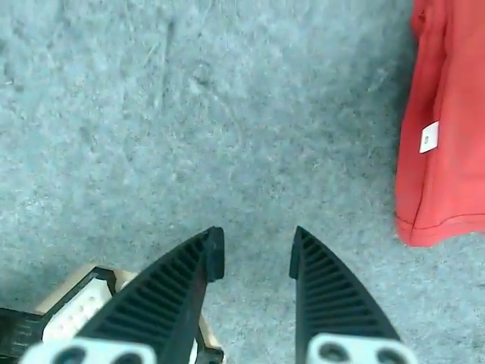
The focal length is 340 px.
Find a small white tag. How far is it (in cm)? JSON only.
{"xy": [430, 132], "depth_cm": 19.9}
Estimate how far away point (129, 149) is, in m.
0.222
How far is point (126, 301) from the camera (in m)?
0.087
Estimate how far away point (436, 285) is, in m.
0.275
